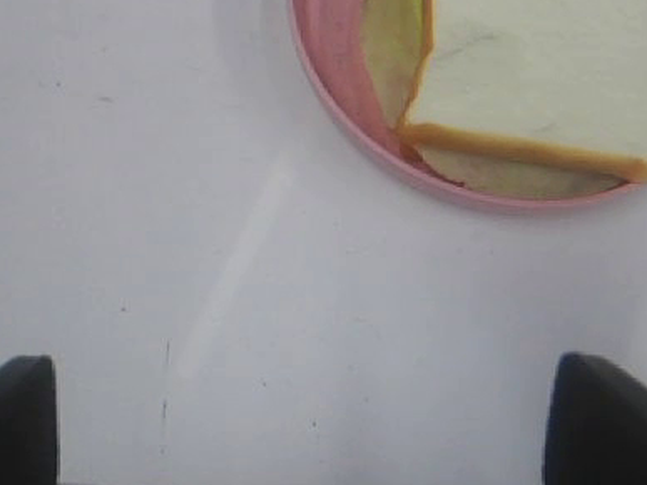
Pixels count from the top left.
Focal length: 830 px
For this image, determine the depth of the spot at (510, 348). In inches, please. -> 14.2 inches
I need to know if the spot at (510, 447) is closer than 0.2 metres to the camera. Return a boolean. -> False
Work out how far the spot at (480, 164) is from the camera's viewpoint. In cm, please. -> 35.5 centimetres
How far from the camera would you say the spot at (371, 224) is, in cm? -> 36.9 centimetres
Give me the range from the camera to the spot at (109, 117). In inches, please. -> 14.5 inches
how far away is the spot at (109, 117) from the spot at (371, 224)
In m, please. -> 0.126 metres
